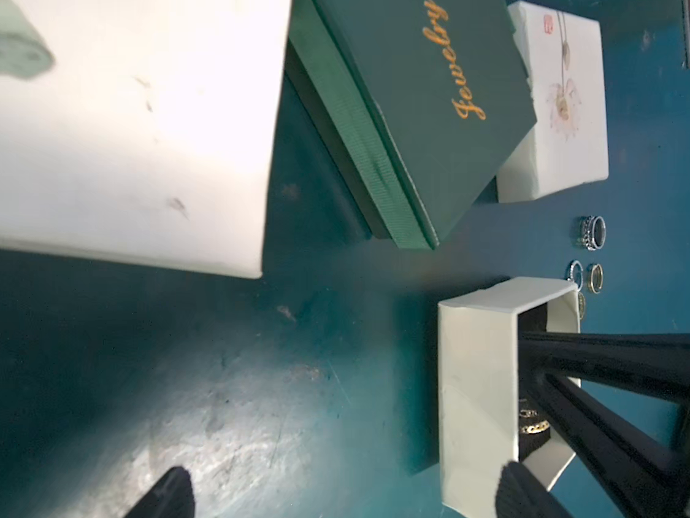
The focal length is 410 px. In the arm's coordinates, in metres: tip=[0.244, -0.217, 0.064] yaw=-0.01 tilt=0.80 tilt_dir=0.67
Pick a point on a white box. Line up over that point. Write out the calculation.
White box: at (19, 62)
Where the gripper would land: (250, 393)
Offset right in the image ≈ -0.060 m
Offset up in the image ≈ 0.077 m
Image right, in the arm's axes = (cos(yaw), sin(yaw)) = (cos(-0.01), sin(-0.01)) = (1.000, -0.010)
Image up, in the arm's axes = (-sin(yaw), cos(yaw)) = (0.010, 1.000)
Move = offset right * image right + offset up * image up = -0.060 * (1.000, -0.010) + 0.077 * (0.010, 1.000) = (-0.059, 0.078) m
Target = tip + move = (0.244, -0.217) + (-0.059, 0.078) = (0.185, -0.139) m
Length of the move = sqrt((-0.059)^2 + 0.078^2) = 0.098 m
Lined up before the move (within 0.02 m)? 0.098 >= 0.02, so no
